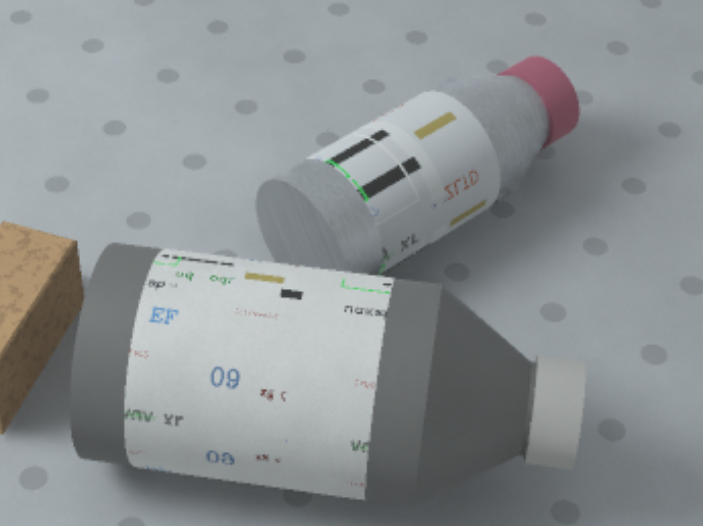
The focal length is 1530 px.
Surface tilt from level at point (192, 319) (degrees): 17°
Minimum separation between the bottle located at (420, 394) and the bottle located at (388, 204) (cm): 1.6 cm
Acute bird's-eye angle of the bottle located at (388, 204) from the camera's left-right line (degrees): 41°
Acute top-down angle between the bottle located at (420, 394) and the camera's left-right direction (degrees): 8°
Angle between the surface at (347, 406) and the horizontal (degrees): 50°
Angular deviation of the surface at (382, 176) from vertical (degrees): 66°
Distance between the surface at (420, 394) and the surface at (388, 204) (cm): 9.1 cm
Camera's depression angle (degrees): 46°
